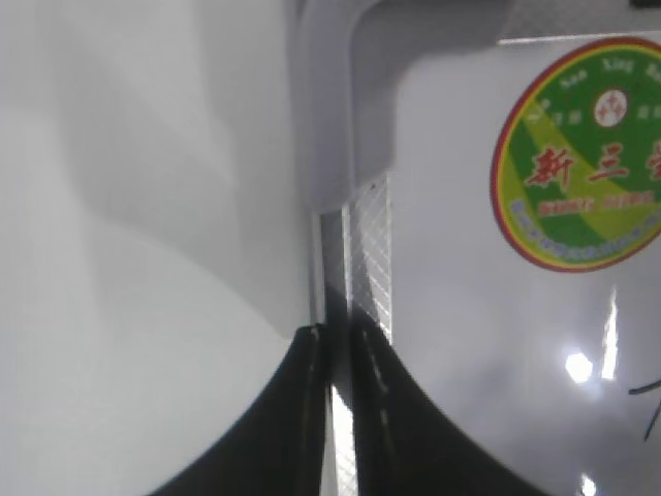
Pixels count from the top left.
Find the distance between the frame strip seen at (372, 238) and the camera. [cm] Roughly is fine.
12 centimeters
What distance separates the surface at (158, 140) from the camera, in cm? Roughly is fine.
11 centimeters
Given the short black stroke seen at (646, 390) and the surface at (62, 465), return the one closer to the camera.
The surface at (62, 465)
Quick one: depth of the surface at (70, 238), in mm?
110 millimeters
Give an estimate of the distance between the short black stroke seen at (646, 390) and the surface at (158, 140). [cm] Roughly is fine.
15 centimeters
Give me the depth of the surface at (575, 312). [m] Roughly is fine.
0.14 meters
